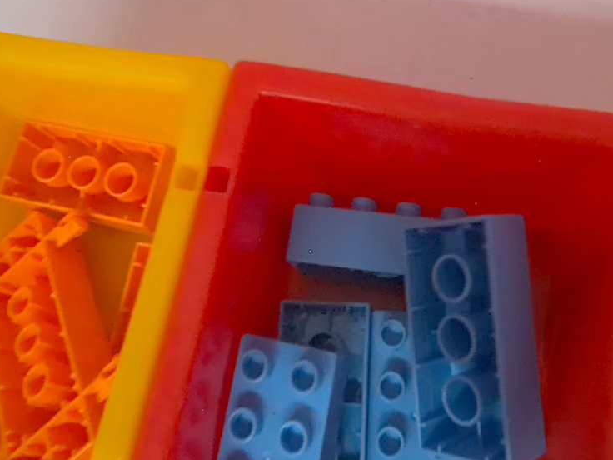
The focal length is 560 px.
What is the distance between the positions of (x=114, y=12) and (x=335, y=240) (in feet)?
0.546

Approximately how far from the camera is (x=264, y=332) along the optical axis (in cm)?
19.9

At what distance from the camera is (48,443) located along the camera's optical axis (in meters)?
0.193

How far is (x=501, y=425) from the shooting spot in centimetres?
14.9

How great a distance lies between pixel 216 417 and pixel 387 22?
0.171m

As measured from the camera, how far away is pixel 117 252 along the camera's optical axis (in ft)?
0.780

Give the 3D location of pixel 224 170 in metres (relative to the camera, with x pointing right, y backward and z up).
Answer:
(-0.023, -0.164, 0.016)

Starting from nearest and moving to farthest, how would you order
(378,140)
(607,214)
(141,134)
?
1. (607,214)
2. (378,140)
3. (141,134)

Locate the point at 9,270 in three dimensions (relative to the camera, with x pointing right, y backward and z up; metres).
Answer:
(-0.108, -0.221, -0.013)

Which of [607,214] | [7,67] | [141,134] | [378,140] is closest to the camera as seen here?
[607,214]

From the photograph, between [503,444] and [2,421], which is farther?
[2,421]

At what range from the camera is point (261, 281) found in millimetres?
188

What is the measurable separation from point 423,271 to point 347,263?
0.028 meters

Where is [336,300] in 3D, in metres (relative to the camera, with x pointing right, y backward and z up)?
(0.012, -0.207, -0.024)

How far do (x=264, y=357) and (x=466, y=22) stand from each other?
163 mm

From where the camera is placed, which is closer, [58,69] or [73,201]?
[58,69]

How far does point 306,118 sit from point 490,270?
2.67 inches

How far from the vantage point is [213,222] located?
0.159 metres

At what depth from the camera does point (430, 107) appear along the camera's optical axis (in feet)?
0.495

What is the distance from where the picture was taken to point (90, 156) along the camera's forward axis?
222mm

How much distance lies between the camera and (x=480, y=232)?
0.517 feet

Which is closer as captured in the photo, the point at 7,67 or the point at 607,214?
the point at 607,214

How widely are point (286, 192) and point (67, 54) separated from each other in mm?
79
